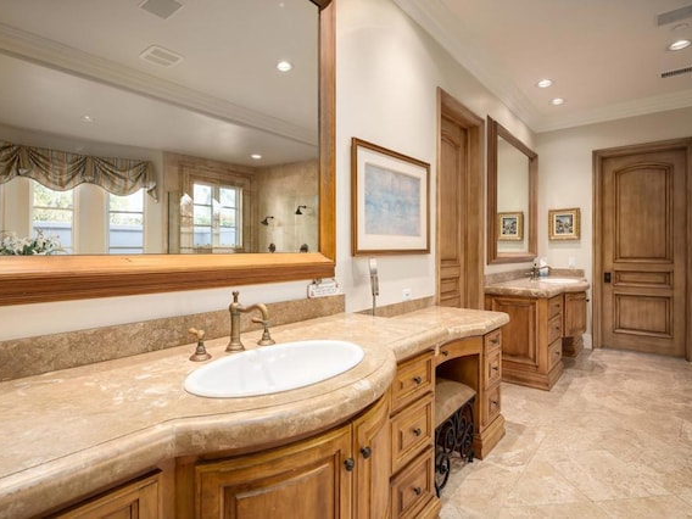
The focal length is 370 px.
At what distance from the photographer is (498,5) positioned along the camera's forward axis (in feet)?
8.82

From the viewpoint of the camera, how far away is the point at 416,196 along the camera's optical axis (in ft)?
8.57

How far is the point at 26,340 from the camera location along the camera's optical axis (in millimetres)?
1026

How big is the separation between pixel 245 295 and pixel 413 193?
1472 mm

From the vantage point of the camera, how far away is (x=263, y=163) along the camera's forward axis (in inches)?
66.1

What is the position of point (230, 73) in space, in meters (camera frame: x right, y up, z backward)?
(-0.47, 0.75, -1.52)

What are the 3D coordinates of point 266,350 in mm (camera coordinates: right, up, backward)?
(-281, -319, -1316)

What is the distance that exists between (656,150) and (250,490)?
5.61 m

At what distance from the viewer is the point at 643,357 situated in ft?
14.5

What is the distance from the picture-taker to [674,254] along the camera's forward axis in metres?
4.37

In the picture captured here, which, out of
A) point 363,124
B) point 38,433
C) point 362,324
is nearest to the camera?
point 38,433

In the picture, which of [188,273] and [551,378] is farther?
[551,378]

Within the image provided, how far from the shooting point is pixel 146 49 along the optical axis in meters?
1.25

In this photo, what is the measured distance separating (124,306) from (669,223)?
18.1ft

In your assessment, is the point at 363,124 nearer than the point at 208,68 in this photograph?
No

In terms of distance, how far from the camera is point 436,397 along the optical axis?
2.07 metres

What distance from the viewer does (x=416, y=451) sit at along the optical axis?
1.62 meters

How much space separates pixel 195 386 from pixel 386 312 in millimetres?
1558

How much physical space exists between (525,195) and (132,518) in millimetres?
4995

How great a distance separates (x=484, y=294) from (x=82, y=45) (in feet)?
10.9

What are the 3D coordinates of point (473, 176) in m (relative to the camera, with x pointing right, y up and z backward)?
(1.19, 0.78, -3.51)

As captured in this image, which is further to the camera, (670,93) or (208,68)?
(670,93)

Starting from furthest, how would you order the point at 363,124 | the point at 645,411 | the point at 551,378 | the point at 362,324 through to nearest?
the point at 551,378
the point at 645,411
the point at 363,124
the point at 362,324
